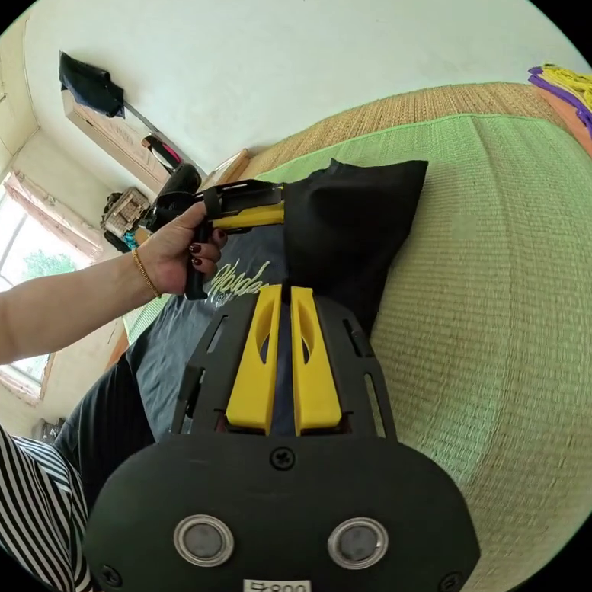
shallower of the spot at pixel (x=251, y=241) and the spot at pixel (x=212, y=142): spot at pixel (x=251, y=241)
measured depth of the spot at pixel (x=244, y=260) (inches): 17.4
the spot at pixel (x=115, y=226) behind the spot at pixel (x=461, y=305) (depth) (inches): 67.7
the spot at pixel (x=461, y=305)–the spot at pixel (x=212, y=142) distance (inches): 54.4
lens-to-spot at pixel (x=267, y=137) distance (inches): 33.8
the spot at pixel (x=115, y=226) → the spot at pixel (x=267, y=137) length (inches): 88.4
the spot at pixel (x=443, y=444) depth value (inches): 4.9
